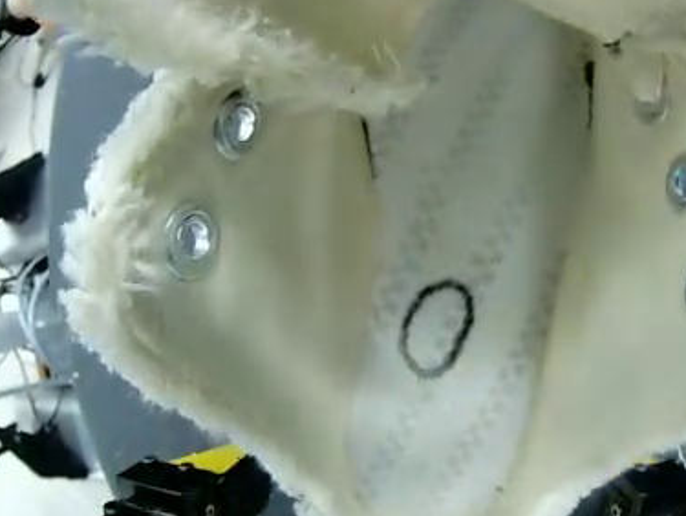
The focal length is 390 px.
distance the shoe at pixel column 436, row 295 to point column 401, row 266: 0.6 inches.
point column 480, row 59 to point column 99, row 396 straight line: 8.8 inches.
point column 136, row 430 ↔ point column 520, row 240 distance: 7.3 inches.
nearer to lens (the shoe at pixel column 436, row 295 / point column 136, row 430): The shoe at pixel column 436, row 295.
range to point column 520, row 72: 4.6 inches.
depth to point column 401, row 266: 4.9 inches.
